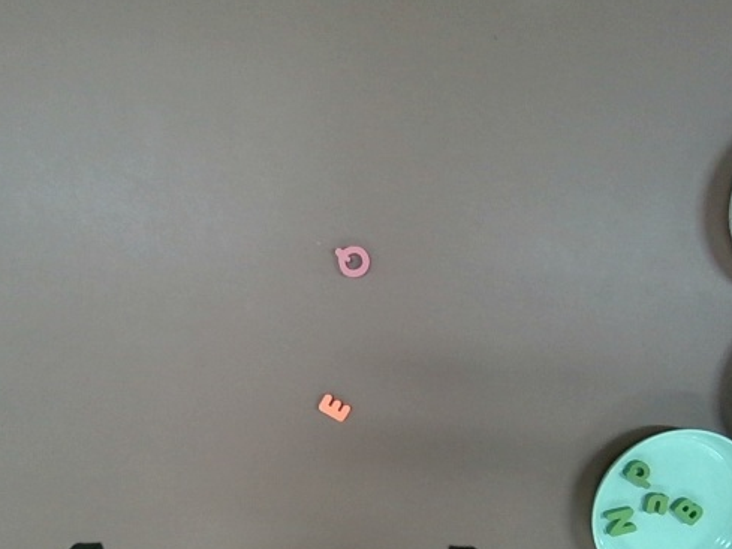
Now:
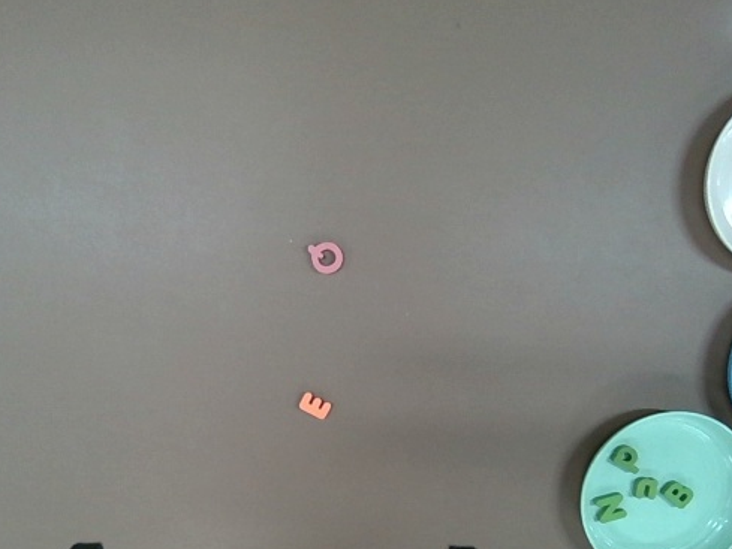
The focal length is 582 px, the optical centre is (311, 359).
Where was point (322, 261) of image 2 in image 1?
[349, 264]
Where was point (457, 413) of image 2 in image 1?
[474, 421]
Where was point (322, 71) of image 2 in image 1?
[358, 76]
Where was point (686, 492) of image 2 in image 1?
[696, 510]
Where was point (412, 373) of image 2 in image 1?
[432, 379]
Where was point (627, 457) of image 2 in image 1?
[640, 472]
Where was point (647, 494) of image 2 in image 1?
[657, 509]
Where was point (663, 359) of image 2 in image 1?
[680, 377]
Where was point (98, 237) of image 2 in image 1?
[126, 230]
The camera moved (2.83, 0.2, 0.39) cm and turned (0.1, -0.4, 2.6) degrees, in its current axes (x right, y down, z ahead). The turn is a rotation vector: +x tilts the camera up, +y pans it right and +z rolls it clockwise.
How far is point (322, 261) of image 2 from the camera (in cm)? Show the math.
Same point in image 1: (349, 264)
Lens distortion: small
With the camera's turn undone = (349, 264) rotated by (-0.1, 0.4, -2.6) degrees = (349, 263)
Parallax in x = 349 − 322 = 27 px
Pixels from centre = 349 − 311 = 38 px
Depth = (focal length × move right − pixels from centre × move ahead) ÷ parallax = (582 × 2.83 − 38 × 0.39) ÷ 27 = (1647.06 − 14.82) ÷ 27 = 1632.24 ÷ 27 = 60.5 cm
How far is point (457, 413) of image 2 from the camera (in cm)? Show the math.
Same point in image 1: (474, 421)
Lens distortion: small
With the camera's turn undone = (474, 421) rotated by (-0.1, 0.4, -2.6) degrees = (481, 415)
Parallax in x = 481 − 457 = 24 px
Pixels from centre = 481 − 311 = 170 px
Depth = (focal length × move right − pixels from centre × move ahead) ÷ parallax = (582 × 2.83 − 170 × 0.39) ÷ 24 = (1647.06 − 66.3) ÷ 24 = 1580.76 ÷ 24 = 65.9 cm
